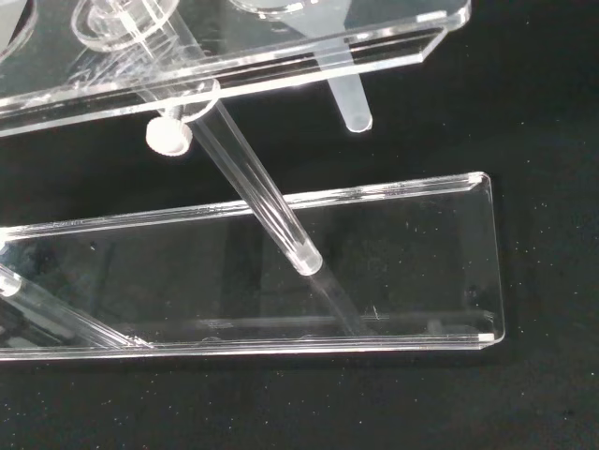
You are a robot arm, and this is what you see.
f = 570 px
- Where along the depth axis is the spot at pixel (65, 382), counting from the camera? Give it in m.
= 0.339
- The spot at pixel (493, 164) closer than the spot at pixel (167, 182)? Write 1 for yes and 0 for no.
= 1
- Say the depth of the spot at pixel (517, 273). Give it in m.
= 0.285
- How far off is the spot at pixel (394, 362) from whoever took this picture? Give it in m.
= 0.282
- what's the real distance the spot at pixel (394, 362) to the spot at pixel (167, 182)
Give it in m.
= 0.204
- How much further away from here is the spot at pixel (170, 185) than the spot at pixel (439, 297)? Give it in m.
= 0.104
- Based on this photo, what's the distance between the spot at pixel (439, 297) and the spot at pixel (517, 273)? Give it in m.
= 0.040
